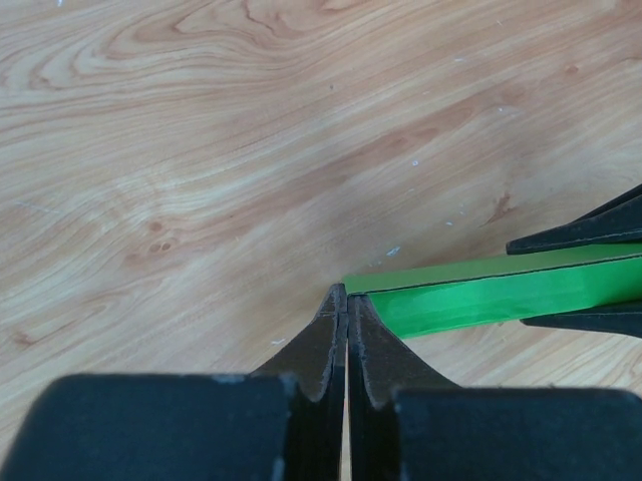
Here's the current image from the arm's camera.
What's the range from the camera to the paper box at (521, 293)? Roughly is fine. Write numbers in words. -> fifteen centimetres
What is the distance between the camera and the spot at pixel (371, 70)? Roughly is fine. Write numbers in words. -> twenty-five centimetres
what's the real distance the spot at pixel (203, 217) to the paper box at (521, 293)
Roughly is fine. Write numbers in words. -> sixteen centimetres
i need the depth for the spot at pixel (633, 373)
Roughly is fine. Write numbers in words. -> twenty-five centimetres
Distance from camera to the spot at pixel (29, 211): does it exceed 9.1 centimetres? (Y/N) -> Y
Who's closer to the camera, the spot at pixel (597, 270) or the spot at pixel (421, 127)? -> the spot at pixel (597, 270)
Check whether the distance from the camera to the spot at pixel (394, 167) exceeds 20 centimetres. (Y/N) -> Y
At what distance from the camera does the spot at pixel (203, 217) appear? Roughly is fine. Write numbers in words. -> twenty-three centimetres
